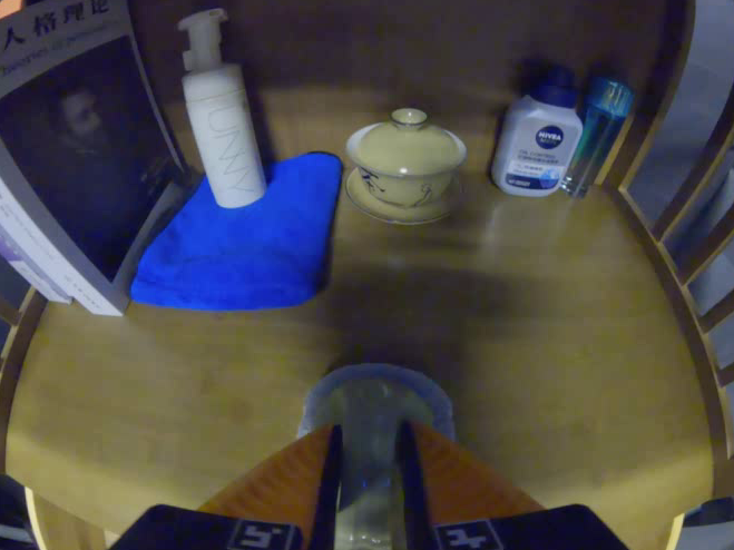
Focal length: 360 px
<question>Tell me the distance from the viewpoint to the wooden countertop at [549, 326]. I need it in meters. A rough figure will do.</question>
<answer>Roughly 0.20 meters.</answer>
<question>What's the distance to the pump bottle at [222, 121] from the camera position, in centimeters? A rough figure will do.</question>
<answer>Around 22 centimeters.</answer>
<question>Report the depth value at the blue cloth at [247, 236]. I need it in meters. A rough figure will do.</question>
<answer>The depth is 0.23 meters.</answer>
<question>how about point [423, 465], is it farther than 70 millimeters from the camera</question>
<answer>yes</answer>
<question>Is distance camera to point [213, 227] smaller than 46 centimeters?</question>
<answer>yes</answer>
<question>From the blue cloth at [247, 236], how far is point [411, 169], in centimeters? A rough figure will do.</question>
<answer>roughly 12 centimeters</answer>
